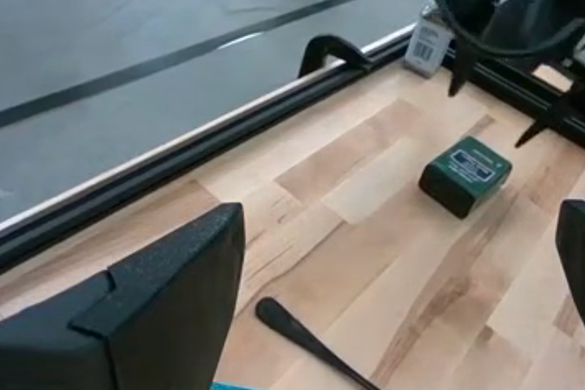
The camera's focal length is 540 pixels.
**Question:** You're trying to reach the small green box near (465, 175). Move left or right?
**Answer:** Right, that's it.

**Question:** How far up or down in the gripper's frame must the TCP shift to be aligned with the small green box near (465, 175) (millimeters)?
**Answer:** Move 160 millimetres down.

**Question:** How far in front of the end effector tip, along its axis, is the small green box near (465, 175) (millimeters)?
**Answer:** Around 372 millimetres forward.

